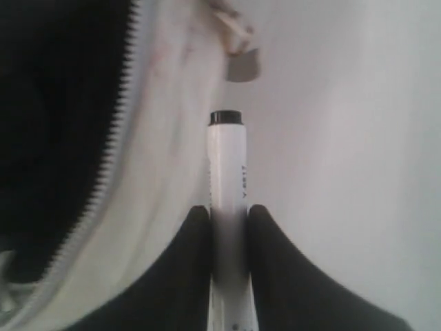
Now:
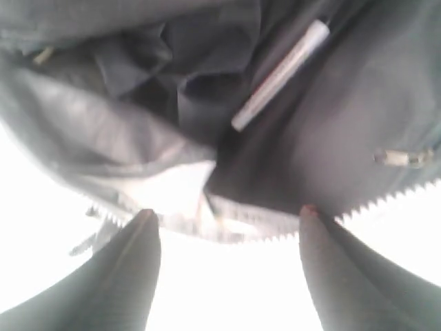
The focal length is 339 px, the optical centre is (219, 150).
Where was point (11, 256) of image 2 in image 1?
out of view
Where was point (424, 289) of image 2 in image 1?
on the gripper
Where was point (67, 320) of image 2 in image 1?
on the gripper
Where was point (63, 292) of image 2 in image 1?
on the gripper
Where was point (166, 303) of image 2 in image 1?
out of view
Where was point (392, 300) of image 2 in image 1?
on the gripper
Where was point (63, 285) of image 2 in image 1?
on the gripper
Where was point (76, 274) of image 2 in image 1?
on the gripper
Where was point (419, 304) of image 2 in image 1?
on the gripper
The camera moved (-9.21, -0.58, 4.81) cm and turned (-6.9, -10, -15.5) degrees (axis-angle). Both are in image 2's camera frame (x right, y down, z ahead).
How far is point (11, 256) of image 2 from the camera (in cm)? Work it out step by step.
In image 1: out of view, so can't triangulate
Depth by eye: about 37.4 cm
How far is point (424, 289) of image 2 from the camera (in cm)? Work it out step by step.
In image 1: it moves with the camera, so can't triangulate
Depth by eye: about 6.7 cm
